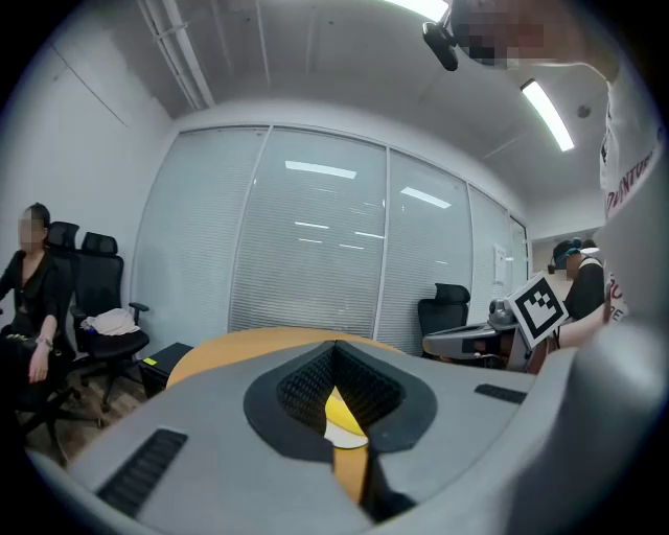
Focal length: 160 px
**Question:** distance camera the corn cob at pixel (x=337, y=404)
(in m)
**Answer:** roughly 0.312 meters

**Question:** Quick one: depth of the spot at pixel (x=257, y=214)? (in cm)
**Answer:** roughly 105.1 centimeters

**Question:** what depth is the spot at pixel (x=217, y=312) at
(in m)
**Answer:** roughly 0.960 meters

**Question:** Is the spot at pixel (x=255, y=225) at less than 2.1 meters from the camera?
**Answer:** yes

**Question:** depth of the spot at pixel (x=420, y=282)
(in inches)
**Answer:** roughly 48.3 inches

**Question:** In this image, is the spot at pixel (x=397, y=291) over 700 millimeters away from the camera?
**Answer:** yes

